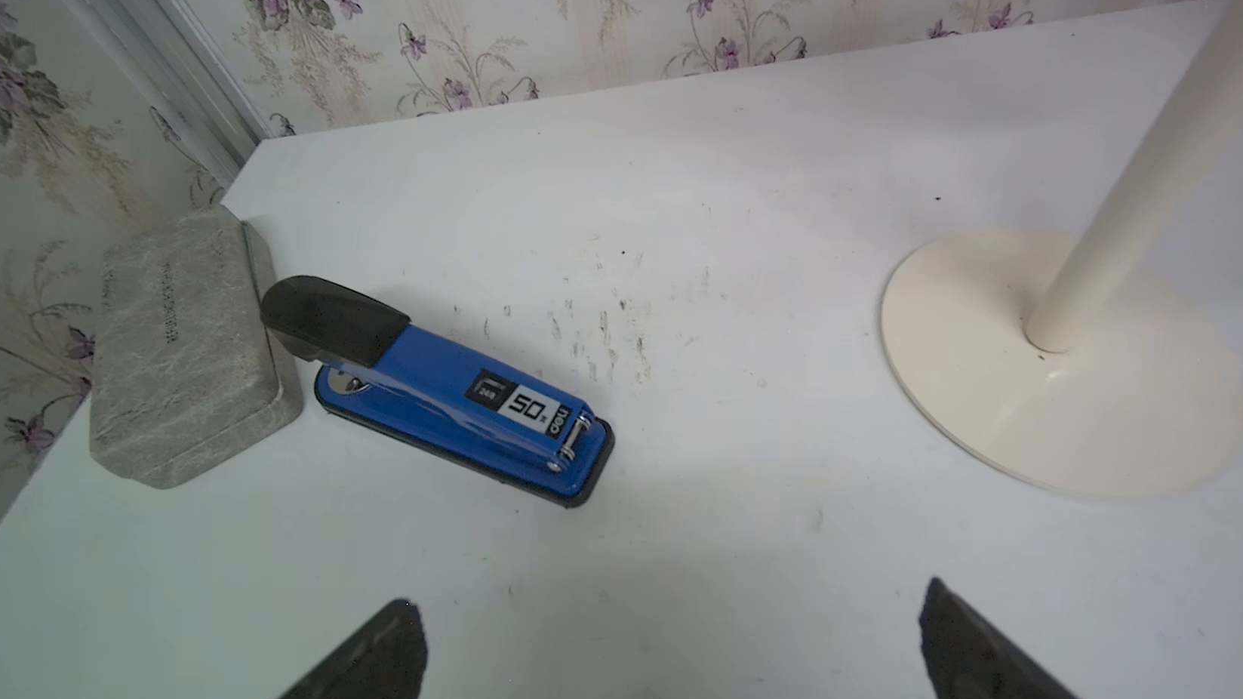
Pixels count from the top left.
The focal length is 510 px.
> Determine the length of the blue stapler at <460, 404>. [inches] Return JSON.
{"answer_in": 5.9}
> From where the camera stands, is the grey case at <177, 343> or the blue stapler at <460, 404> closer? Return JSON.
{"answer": "blue stapler"}
